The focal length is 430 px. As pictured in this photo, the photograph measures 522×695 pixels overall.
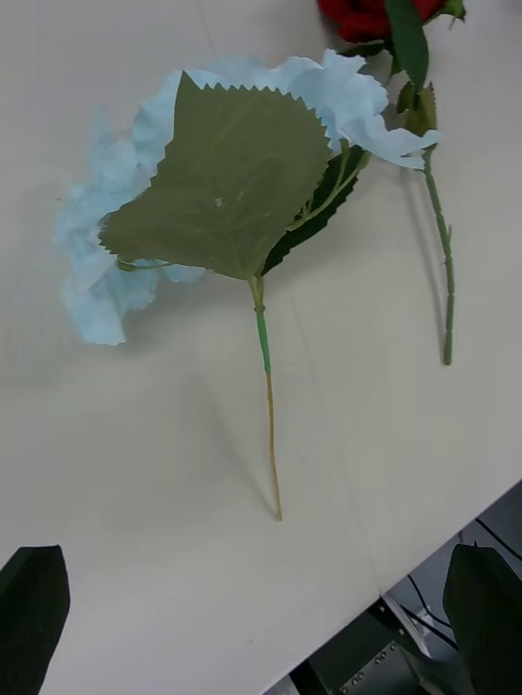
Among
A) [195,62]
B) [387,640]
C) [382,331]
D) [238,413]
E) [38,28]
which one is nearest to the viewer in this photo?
[38,28]

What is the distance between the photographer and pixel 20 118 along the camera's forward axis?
0.662 feet

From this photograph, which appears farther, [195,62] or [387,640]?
[387,640]

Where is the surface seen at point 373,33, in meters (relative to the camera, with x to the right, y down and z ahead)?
(0.067, -0.185, 0.246)

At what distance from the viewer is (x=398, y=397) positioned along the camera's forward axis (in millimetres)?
349

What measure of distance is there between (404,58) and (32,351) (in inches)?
9.87

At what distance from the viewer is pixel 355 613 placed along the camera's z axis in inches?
14.85

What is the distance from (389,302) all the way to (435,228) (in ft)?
0.234

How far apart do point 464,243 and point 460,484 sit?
22.9 cm

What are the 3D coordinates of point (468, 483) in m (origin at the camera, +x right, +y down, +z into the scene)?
(0.205, 0.134, 0.415)

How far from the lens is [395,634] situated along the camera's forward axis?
0.515 m

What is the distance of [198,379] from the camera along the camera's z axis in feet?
0.878

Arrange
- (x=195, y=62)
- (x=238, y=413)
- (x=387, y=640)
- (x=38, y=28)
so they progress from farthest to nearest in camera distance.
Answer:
(x=387, y=640), (x=238, y=413), (x=195, y=62), (x=38, y=28)

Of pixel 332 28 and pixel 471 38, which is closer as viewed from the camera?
pixel 332 28

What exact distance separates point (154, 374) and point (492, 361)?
31.3 cm

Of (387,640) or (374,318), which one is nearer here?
(374,318)

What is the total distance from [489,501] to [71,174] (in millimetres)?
473

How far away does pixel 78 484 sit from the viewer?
247 millimetres

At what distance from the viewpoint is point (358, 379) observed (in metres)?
0.326

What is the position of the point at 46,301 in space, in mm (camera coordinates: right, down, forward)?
(-111, -24, 221)

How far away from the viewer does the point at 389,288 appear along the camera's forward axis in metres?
0.323

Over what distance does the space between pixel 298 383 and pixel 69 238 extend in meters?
0.172

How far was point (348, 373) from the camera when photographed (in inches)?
12.63
